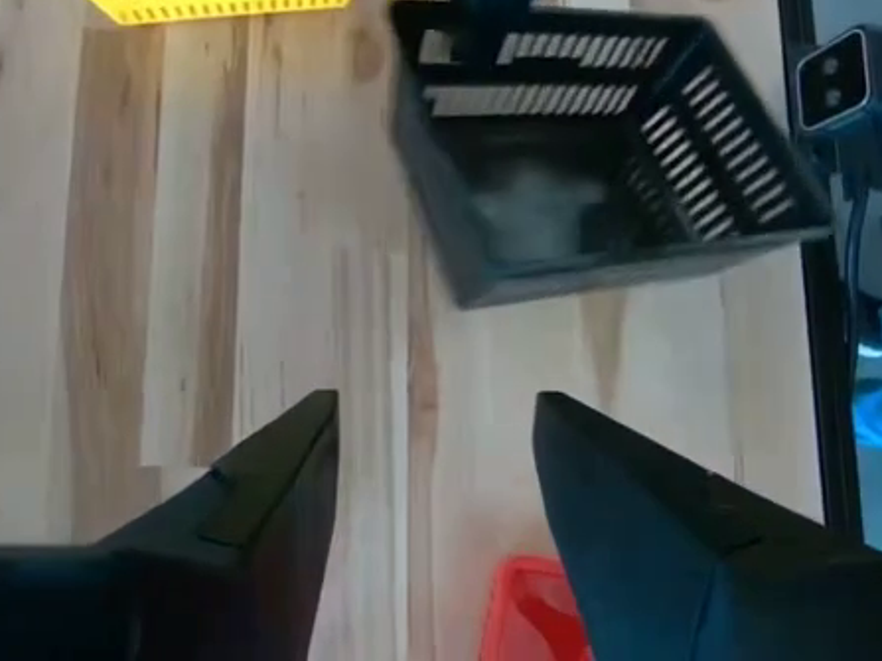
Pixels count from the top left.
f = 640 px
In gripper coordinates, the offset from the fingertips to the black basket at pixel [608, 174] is 11 cm right, 1 cm up and 26 cm forward.
